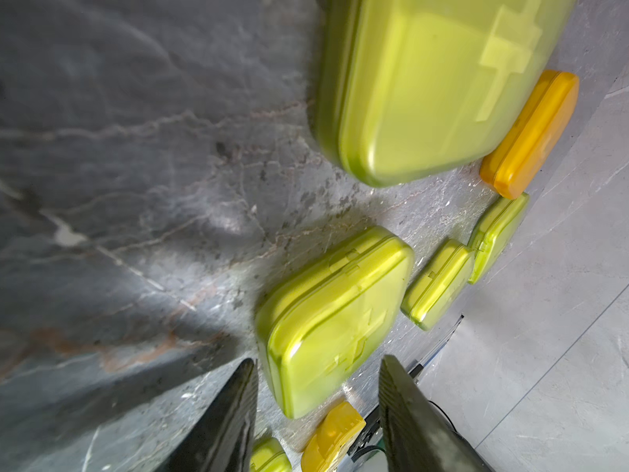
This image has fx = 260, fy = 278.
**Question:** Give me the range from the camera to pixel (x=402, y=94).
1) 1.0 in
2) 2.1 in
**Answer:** 2

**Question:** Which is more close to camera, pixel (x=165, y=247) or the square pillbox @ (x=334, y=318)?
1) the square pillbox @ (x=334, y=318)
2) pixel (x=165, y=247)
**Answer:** 2

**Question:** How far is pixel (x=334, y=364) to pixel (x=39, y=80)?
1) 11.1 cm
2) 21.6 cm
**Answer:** 1

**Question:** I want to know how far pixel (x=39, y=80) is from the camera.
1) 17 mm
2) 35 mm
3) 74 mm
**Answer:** 2

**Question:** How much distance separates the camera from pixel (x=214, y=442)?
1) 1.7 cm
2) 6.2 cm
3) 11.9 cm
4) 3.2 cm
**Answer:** 2

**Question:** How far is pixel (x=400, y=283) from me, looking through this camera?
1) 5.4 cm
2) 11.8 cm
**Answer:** 2

